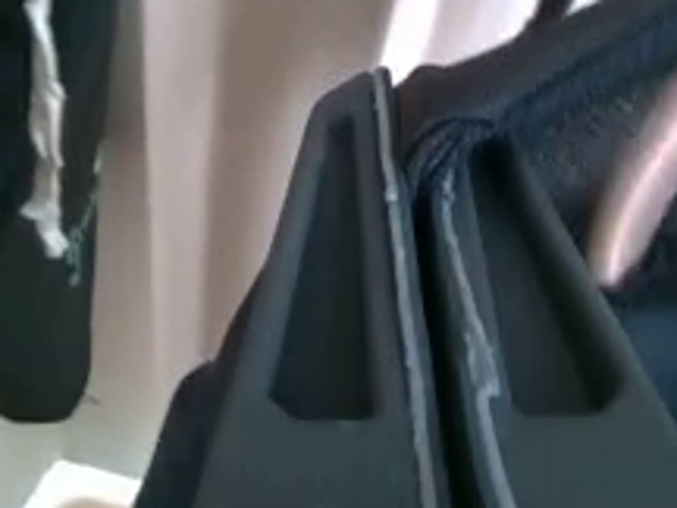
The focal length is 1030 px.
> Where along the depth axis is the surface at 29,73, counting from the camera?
Roughly 39 cm from the viewpoint.
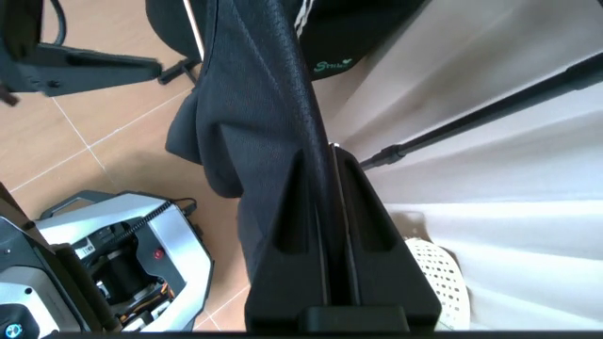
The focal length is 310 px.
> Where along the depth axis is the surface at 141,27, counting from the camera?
Roughly 120 cm from the viewpoint.
